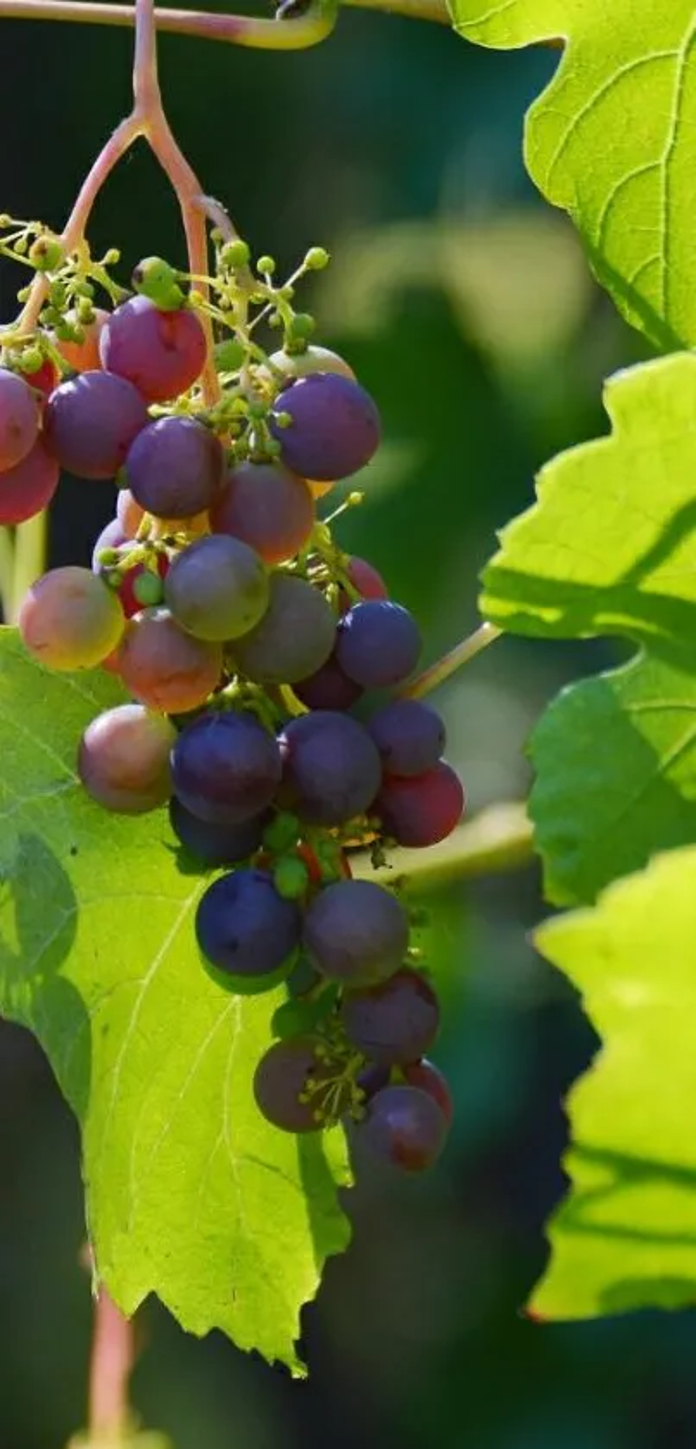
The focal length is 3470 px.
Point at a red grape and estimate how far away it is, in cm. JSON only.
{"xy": [126, 759], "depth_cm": 50.2}
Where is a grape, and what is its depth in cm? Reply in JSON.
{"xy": [329, 767], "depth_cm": 48.8}
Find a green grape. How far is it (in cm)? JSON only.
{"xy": [71, 619], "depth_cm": 49.6}
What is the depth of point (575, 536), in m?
0.470
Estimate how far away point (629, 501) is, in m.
0.469
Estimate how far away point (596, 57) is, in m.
0.539
